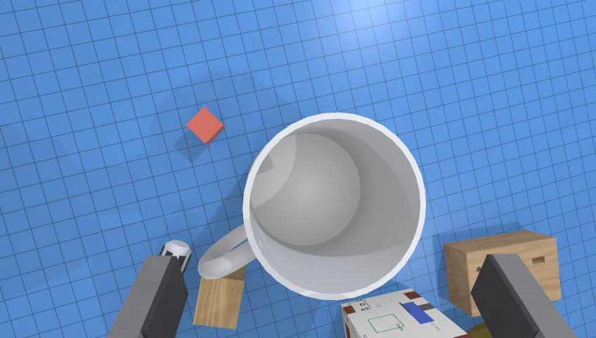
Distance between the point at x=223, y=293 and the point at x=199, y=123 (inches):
4.4 in
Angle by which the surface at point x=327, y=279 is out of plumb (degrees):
0 degrees
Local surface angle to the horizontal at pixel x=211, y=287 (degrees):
0 degrees
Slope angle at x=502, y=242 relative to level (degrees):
90 degrees
